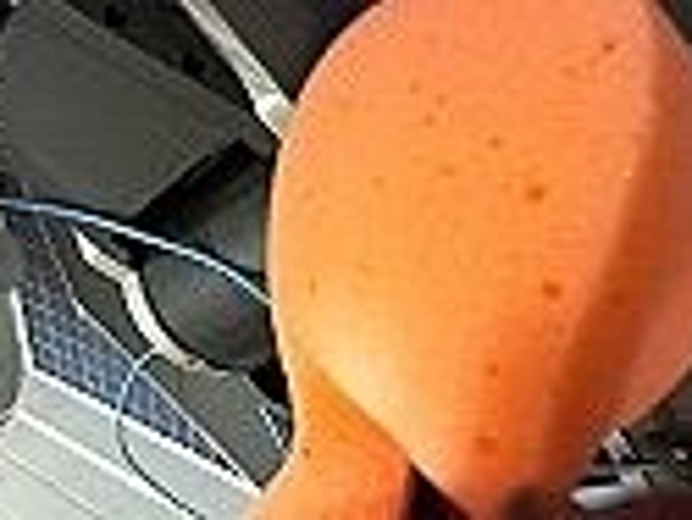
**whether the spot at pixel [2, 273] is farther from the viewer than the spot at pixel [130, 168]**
Yes.

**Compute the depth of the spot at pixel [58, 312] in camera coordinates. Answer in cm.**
116.1 cm.

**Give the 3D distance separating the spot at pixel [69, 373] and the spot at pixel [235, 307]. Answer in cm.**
118.8 cm.

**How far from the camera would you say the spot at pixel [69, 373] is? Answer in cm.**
123.2 cm.

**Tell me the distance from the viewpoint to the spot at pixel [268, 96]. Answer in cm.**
19.2 cm.

